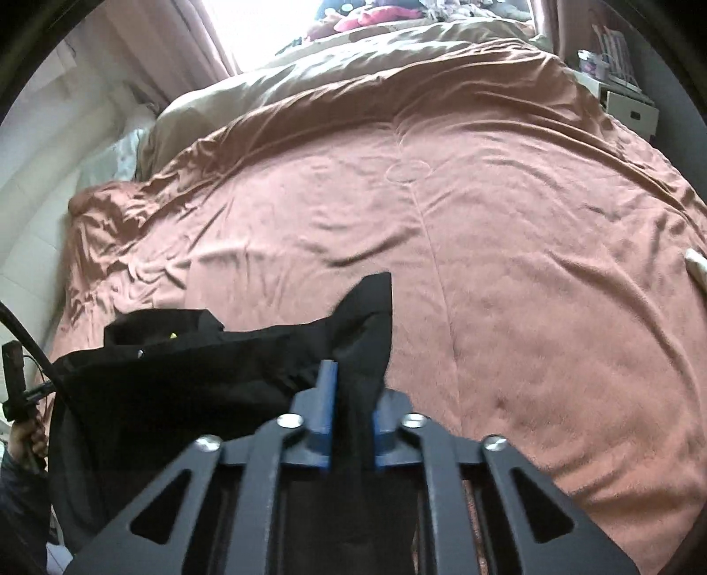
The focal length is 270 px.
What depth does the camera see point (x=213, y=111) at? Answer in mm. Looks like 675 millimetres.
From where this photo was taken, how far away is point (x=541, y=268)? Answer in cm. Maybe 22.8 centimetres.
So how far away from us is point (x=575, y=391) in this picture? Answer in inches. It's about 5.9 inches away.
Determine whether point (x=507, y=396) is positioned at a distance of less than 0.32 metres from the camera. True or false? True.
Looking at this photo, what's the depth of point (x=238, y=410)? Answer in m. It's 0.197 metres away.
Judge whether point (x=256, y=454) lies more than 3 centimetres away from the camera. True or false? True.
